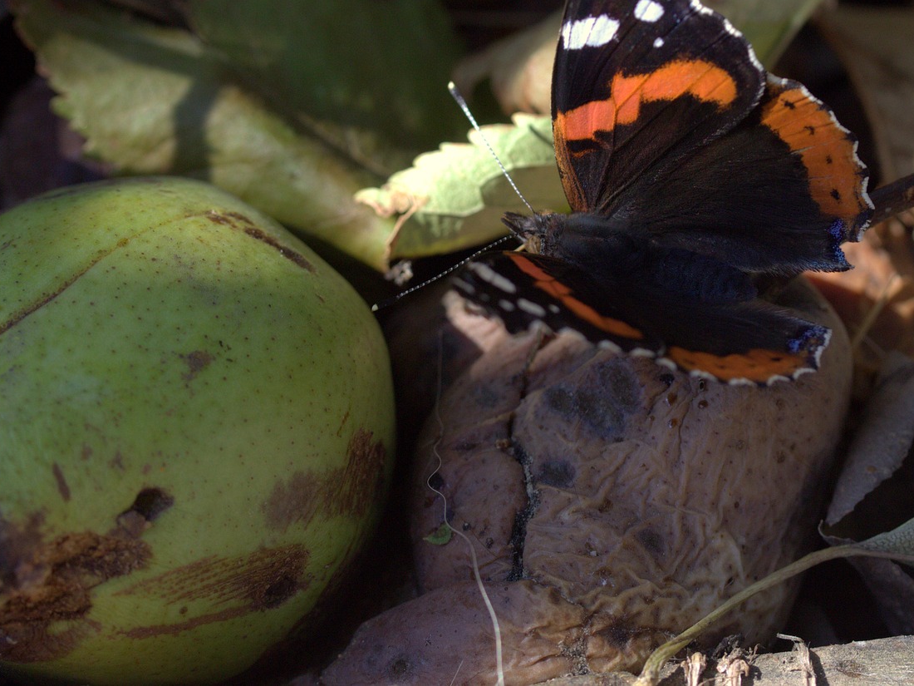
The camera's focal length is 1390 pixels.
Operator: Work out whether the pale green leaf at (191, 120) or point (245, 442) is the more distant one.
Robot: the pale green leaf at (191, 120)
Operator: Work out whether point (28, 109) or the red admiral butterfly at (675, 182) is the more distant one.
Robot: point (28, 109)
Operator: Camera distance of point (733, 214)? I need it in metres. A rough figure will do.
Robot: About 0.11 metres from the camera.
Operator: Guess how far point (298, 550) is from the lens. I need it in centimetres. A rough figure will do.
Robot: Roughly 10 centimetres.
